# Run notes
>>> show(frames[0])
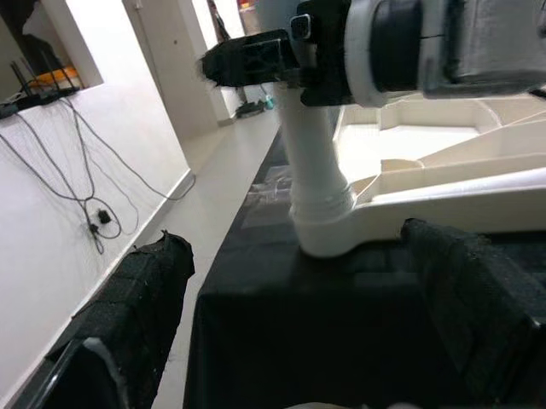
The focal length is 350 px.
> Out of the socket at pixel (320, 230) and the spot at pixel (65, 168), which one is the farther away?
spot at pixel (65, 168)
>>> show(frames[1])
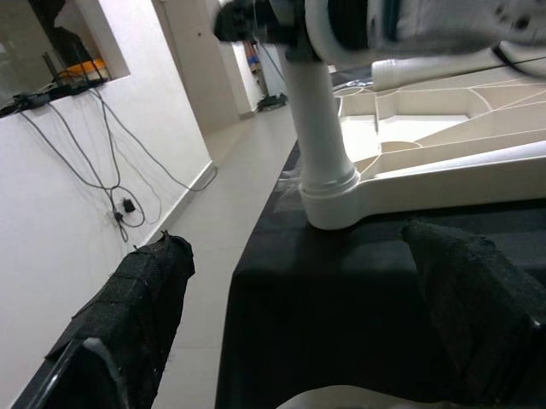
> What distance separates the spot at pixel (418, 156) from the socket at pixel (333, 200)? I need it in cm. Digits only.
9.3
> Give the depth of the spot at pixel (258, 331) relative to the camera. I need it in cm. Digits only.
25.1
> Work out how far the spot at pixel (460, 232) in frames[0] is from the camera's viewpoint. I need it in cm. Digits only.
8.7
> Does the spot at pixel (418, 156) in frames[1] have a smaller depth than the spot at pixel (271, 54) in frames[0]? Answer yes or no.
No
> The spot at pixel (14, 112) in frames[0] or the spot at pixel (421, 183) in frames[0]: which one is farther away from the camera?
spot at pixel (14, 112) in frames[0]
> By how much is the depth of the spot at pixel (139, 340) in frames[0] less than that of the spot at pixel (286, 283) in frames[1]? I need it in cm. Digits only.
16.9
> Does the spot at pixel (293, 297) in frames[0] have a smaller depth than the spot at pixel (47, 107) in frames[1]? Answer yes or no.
Yes
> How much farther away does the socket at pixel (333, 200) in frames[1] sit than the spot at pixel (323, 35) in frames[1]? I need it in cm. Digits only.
7.4
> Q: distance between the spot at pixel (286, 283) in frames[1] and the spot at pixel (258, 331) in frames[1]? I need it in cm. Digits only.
4.5
